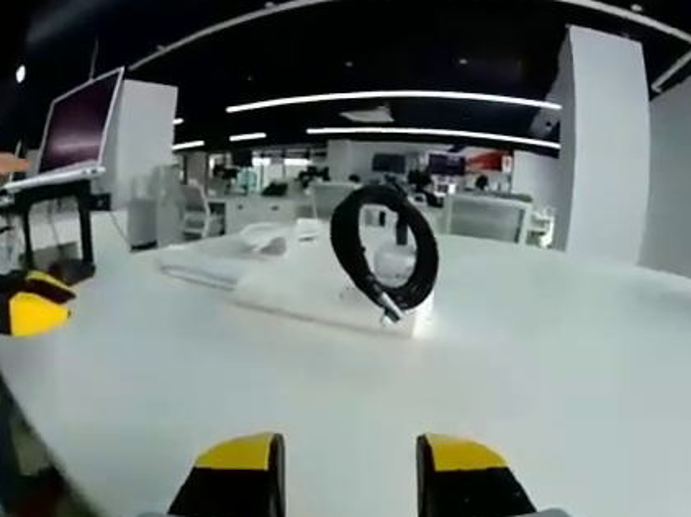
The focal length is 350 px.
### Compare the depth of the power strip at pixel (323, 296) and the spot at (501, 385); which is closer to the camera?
the spot at (501, 385)

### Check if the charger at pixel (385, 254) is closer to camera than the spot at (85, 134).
yes

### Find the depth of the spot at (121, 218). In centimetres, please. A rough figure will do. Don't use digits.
one hundred ninety-one centimetres

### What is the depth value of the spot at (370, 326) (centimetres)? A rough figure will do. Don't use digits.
thirty-two centimetres

